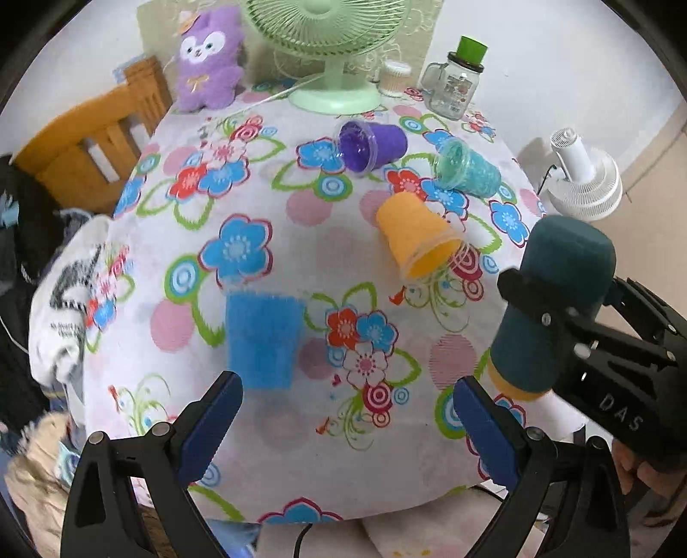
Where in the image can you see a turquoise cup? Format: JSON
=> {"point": [466, 170]}
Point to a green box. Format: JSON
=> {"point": null}
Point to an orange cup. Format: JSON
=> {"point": [414, 234]}
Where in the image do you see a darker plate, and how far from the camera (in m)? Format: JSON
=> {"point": null, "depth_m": null}
